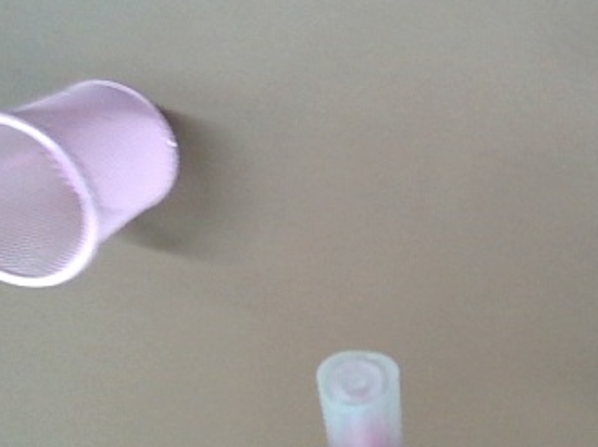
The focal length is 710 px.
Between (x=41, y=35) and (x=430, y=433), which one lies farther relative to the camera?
(x=430, y=433)

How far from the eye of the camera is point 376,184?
41.5 centimetres

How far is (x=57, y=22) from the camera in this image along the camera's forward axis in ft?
1.42

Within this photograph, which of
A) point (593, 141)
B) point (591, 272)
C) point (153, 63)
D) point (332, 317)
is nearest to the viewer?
point (593, 141)

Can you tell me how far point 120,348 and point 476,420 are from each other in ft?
0.82

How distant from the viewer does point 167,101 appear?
43.2 centimetres

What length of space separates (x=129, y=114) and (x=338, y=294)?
0.16 m

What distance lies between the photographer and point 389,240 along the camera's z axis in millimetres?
427

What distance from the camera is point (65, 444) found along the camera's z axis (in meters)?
0.56

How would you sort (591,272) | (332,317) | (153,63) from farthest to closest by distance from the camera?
(332,317), (153,63), (591,272)

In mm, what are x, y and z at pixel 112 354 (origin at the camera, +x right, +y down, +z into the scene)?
(-128, 92, 519)

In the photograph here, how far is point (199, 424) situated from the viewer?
52.3 cm

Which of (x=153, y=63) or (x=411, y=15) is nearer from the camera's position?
(x=411, y=15)

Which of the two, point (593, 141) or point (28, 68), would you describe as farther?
point (28, 68)

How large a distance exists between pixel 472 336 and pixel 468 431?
75mm

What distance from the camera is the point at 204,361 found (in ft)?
1.64

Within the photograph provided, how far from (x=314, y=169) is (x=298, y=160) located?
0.036 ft

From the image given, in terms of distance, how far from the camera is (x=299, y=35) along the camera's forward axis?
395mm

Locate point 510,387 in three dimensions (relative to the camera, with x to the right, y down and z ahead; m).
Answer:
(0.137, 0.107, 0.443)

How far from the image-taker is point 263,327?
0.47 metres

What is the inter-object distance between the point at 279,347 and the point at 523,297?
16.5 centimetres

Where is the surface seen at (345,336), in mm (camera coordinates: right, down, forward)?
(31, 74, 461)

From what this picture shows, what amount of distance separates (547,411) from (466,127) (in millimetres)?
197
